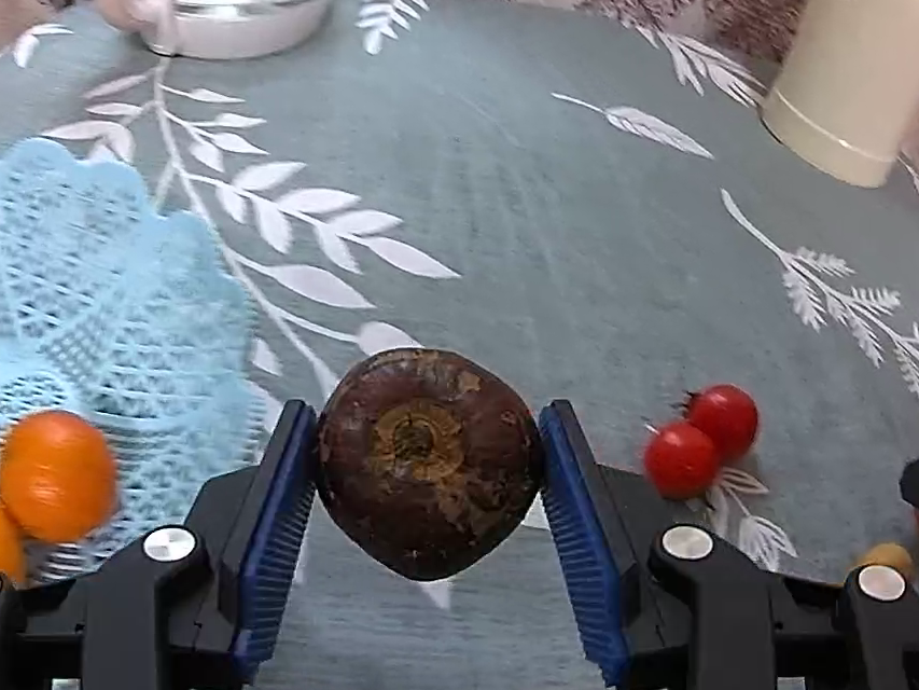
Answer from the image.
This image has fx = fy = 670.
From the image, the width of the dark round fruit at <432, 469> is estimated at 0.04 m.
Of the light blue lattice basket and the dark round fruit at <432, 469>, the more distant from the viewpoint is the light blue lattice basket.
